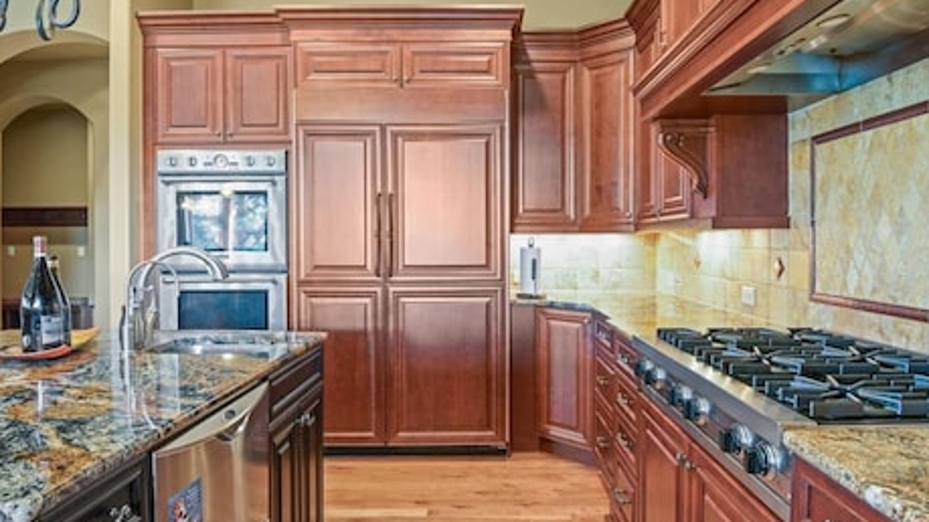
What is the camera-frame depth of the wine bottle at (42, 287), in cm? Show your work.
Opposite edges: (42, 235), (42, 352)
Physical size across the line of sight ≈ 34.1 cm
Apparent size = 352 − 235 = 117 px
Focal length ≈ 690 px
Depth = focal length × physical size ÷ apparent size = 690 × 34.1 ÷ 117 = 201.1 cm
